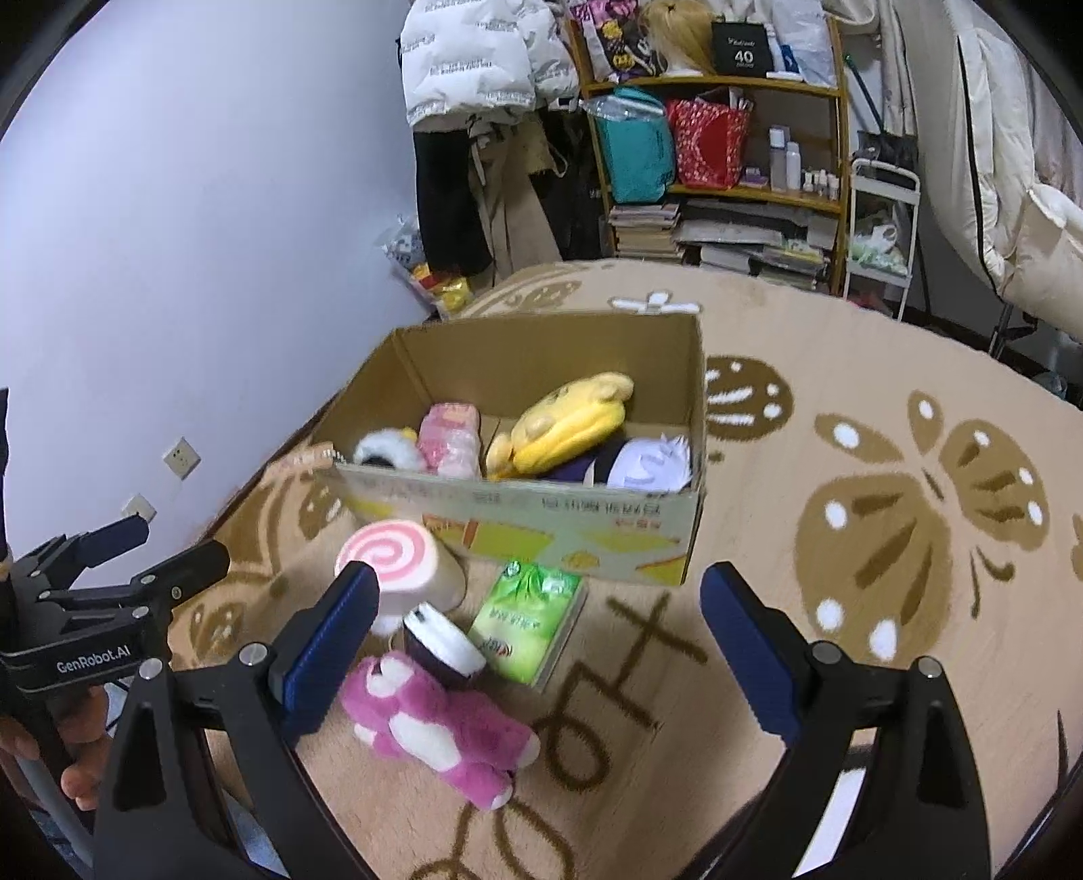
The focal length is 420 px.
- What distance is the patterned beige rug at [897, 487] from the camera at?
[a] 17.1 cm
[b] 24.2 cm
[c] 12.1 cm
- [b]
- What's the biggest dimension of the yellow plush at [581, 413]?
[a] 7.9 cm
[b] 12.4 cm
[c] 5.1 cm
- [b]
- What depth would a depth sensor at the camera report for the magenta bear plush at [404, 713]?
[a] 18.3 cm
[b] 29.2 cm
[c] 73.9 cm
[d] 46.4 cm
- [a]
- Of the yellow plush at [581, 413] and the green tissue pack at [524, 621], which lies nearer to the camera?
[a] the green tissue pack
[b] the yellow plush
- [a]
